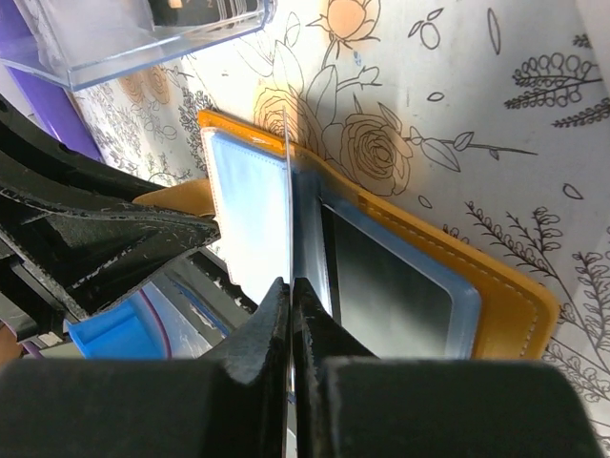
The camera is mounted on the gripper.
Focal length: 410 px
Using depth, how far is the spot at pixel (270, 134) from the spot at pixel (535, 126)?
0.095 metres
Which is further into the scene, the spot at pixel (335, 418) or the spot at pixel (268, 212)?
The spot at pixel (268, 212)
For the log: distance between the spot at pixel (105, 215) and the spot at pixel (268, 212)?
0.076 metres
